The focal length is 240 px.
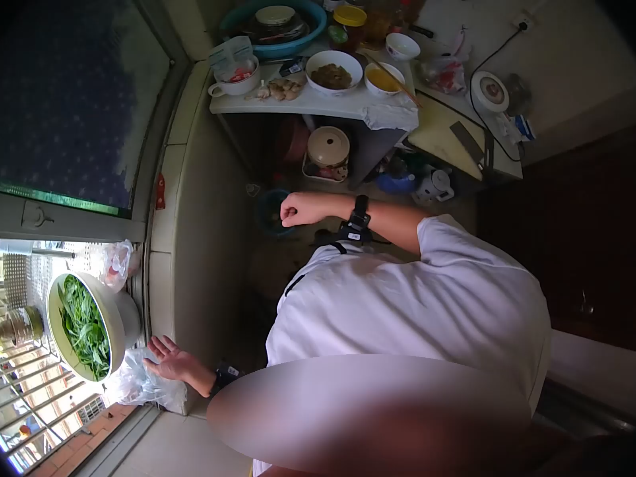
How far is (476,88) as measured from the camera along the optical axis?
654 mm

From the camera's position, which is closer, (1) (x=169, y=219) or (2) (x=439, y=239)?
(2) (x=439, y=239)

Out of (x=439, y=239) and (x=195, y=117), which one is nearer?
(x=439, y=239)

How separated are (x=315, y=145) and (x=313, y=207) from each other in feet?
2.73

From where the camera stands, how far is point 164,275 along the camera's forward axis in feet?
1.73

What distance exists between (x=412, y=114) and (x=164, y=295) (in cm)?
83.4

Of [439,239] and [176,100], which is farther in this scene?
[176,100]

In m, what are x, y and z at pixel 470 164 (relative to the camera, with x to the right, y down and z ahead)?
(0.544, -0.265, 0.717)

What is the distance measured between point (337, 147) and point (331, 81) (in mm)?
614

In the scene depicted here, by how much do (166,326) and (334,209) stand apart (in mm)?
514

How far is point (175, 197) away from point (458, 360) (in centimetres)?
64.4

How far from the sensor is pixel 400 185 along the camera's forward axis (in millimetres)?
1286

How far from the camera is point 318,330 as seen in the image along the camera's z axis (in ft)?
1.00

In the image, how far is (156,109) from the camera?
46.5 centimetres

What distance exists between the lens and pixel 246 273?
1.28m

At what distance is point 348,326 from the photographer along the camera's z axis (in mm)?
268

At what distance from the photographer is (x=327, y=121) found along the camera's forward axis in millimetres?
1305

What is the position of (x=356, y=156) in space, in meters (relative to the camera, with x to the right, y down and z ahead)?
(0.207, -0.438, 1.247)

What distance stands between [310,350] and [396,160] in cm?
111.1

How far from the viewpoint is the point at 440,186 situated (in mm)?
1151

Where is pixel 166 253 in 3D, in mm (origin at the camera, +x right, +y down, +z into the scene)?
(-381, 37, 529)
